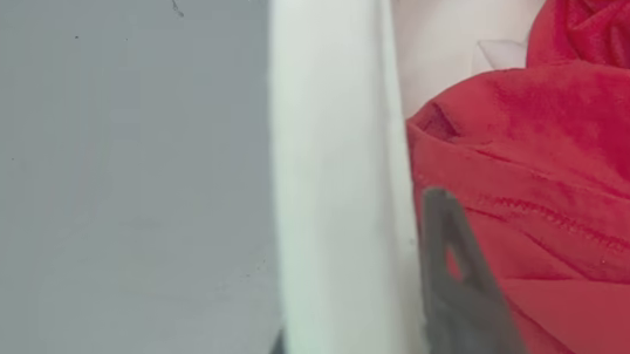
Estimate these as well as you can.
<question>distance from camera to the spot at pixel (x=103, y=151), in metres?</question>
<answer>~0.477 m</answer>
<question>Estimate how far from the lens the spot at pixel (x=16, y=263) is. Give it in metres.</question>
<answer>~0.470 m</answer>
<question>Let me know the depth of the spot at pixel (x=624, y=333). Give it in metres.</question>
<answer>~0.180 m</answer>
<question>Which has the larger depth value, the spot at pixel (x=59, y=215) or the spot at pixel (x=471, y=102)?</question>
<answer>the spot at pixel (x=59, y=215)</answer>
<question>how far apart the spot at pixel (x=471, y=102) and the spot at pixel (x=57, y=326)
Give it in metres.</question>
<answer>~0.374 m</answer>
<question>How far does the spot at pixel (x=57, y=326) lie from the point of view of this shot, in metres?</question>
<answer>~0.457 m</answer>
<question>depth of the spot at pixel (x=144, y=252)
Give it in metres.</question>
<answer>~0.459 m</answer>
